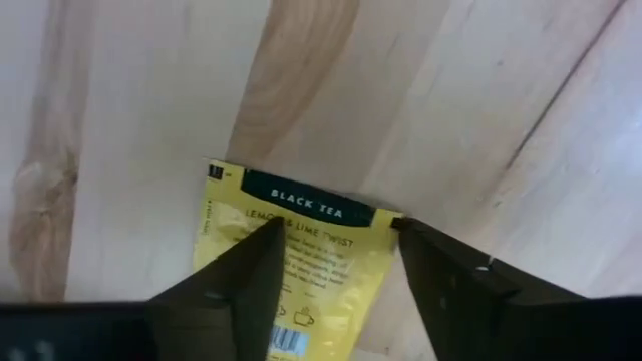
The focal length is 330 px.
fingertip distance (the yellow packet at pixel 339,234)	1.3 cm
